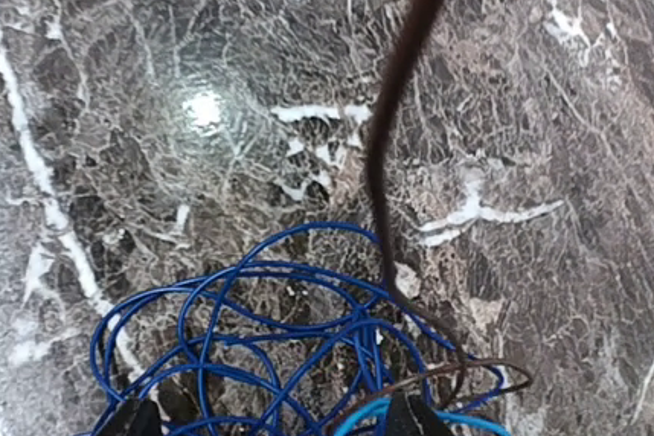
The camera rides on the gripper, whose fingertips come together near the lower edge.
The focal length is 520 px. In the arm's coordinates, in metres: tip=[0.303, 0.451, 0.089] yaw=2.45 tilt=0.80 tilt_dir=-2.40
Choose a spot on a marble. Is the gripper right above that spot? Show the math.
Marble: at (99, 16)
Where the gripper would land: (242, 388)
Error right in the image ≈ -0.061 m
Error up in the image ≈ 0.141 m
Image right, in the arm's axes = (cos(yaw), sin(yaw)) = (cos(2.45), sin(2.45)) = (-0.770, 0.638)
Image up, in the arm's axes = (-sin(yaw), cos(yaw)) = (-0.638, -0.770)
Move = error right · image right + error up · image up = -0.061 · (-0.770, 0.638) + 0.141 · (-0.638, -0.770) = (-0.043, -0.147) m
New position = tip + move = (0.303, 0.451) + (-0.043, -0.147) = (0.260, 0.304) m
Length of the move = √((-0.043)² + (-0.147)²) = 0.153 m
Lined up (within 0.02 m)? 0.153 ≥ 0.02, so no
